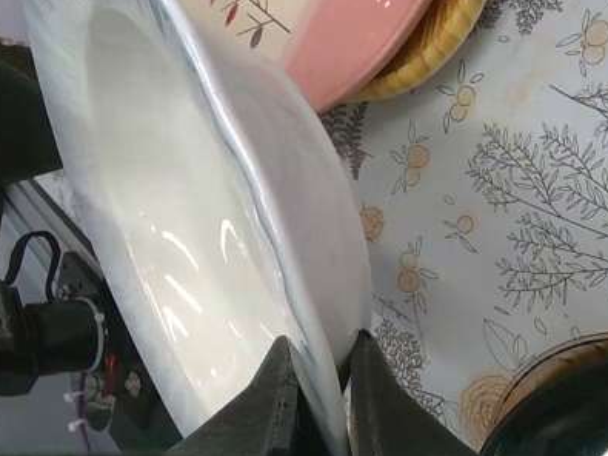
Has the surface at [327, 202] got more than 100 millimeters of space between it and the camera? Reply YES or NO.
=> YES
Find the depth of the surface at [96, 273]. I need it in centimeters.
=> That's 55.8 centimeters.
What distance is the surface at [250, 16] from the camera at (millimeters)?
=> The surface at [250, 16] sits about 335 millimeters away.
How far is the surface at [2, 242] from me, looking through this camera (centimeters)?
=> Around 75.3 centimeters.
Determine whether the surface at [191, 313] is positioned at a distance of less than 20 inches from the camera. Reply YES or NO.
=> YES
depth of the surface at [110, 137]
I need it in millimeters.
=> I'd estimate 208 millimeters.
